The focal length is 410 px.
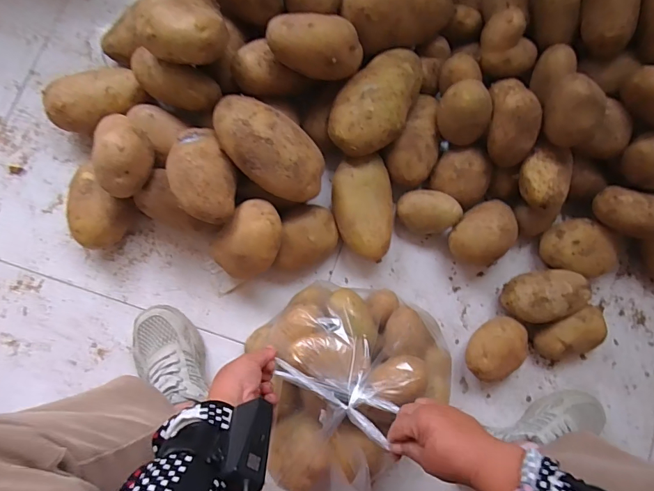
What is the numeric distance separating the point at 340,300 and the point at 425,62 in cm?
41.7

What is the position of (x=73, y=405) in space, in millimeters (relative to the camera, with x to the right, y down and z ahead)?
(-262, 166, 434)

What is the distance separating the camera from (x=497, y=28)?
24.07 inches

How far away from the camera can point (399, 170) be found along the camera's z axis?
65.8 centimetres

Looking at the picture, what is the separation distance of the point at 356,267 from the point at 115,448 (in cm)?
42.8

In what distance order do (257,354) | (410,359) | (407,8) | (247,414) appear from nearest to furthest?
(247,414), (257,354), (410,359), (407,8)

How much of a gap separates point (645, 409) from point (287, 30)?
834 millimetres

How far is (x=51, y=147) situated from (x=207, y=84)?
32.4cm

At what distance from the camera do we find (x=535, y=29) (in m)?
0.64

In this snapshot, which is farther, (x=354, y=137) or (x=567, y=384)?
(x=567, y=384)

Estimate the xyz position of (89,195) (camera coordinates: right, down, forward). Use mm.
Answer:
(-357, -75, 635)

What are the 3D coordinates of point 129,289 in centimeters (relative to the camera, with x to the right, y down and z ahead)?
(-32.4, 7.3, 69.1)

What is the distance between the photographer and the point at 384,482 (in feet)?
2.13

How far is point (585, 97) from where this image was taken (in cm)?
54.3

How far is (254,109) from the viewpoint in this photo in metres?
0.57

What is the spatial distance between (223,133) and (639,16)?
0.63 meters

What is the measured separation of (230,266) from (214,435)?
0.31m

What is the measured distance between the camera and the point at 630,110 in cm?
58.9

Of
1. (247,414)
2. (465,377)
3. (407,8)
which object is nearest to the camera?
(247,414)

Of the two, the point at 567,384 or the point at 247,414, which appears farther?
the point at 567,384

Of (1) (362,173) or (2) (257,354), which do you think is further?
(1) (362,173)

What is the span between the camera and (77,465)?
12.64 inches

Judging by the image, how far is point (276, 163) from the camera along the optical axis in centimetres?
57.0
